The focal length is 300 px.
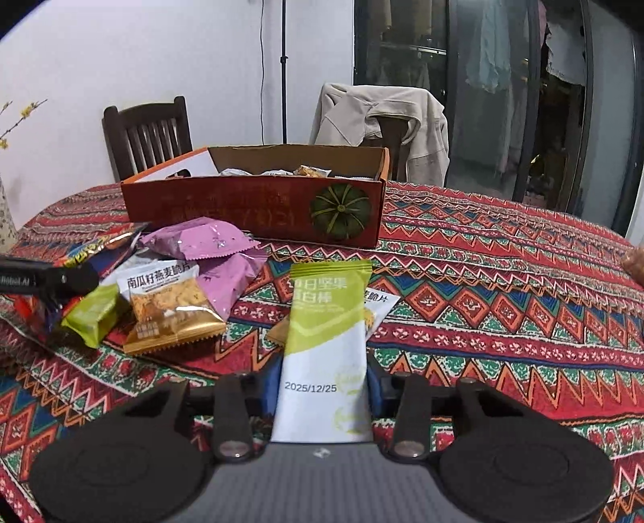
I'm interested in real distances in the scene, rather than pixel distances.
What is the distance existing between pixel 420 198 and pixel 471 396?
1.355 ft

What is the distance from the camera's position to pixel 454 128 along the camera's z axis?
5.482ft

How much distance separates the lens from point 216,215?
0.306 m

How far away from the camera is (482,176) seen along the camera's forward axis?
5.894 feet

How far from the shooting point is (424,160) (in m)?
1.013

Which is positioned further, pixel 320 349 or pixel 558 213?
pixel 558 213

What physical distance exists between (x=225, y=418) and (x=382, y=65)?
6.709 ft

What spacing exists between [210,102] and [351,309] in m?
1.363

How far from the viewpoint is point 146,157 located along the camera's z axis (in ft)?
2.658

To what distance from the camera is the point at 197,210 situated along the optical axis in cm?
30.6

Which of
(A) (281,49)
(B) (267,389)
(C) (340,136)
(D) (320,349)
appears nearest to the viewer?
(B) (267,389)

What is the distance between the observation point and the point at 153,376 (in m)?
0.159

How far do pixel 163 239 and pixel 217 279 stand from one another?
6.0cm

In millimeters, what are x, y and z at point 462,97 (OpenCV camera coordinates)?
(957, -1320, 1572)

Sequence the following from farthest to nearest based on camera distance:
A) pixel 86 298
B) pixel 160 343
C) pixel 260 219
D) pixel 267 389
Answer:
pixel 260 219 > pixel 86 298 > pixel 160 343 > pixel 267 389

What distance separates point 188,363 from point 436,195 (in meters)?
0.443

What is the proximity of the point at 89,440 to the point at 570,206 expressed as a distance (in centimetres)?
246.4

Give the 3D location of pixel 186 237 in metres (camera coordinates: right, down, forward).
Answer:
(-0.107, -0.041, 0.213)

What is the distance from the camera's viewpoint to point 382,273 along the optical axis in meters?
0.256

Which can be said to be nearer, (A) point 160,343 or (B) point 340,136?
(A) point 160,343

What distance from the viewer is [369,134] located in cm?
102.7

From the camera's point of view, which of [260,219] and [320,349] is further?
[260,219]

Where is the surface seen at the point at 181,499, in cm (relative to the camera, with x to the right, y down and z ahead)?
(-2.4, 3.6, 3.8)
